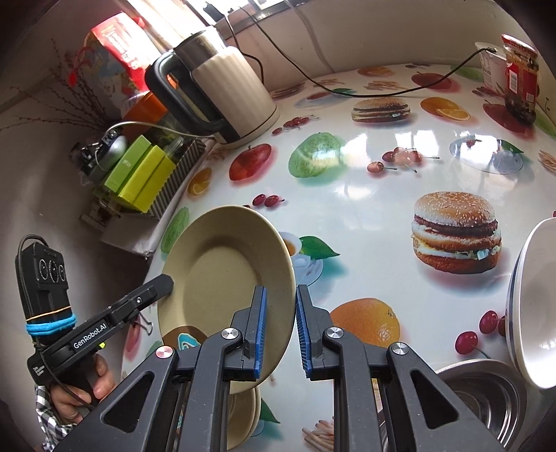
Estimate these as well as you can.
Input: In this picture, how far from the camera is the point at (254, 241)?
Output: 149 mm from the camera.
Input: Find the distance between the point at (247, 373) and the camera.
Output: 67 mm from the camera.
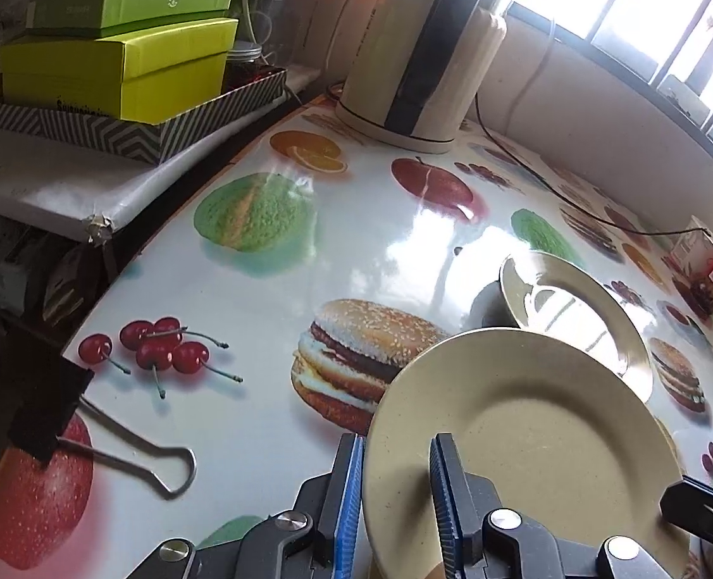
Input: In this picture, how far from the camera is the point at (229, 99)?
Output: 326 mm from the camera.
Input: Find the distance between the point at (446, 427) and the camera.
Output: 130 mm from the camera.
